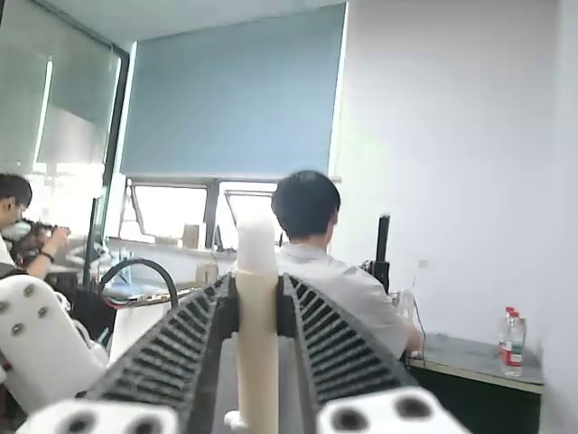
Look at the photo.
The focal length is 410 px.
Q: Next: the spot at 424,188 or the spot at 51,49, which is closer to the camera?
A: spot at 424,188
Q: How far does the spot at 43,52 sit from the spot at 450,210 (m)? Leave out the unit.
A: 3.14
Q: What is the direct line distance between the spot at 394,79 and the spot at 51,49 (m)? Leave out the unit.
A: 2.64
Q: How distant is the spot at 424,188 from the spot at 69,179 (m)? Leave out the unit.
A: 2.68
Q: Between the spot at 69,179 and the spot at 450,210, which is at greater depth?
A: spot at 69,179
